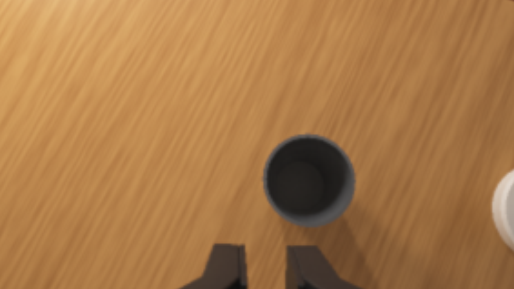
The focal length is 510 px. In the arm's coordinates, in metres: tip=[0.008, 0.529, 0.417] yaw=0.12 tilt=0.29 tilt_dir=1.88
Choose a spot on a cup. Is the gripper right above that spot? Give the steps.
Cup: pixel (309, 180)
Spot straight below the gripper: (260, 233)
Offset right in the image ≈ 0.046 m
Offset up in the image ≈ 0.049 m
Image right, in the arm's axes = (cos(yaw), sin(yaw)) = (cos(0.12), sin(0.12)) = (0.993, 0.120)
Image up, in the arm's axes = (-sin(yaw), cos(yaw)) = (-0.120, 0.993)
Move = offset right · image right + offset up · image up = 0.046 · (0.993, 0.120) + 0.049 · (-0.120, 0.993) = (0.040, 0.054) m
Goal = tip + move = (0.008, 0.529) + (0.040, 0.054) = (0.048, 0.583) m
Distance to move = √(0.040² + 0.054²) = 0.067 m
Lined up (within 0.02 m)? 0.067 ≥ 0.02, so no
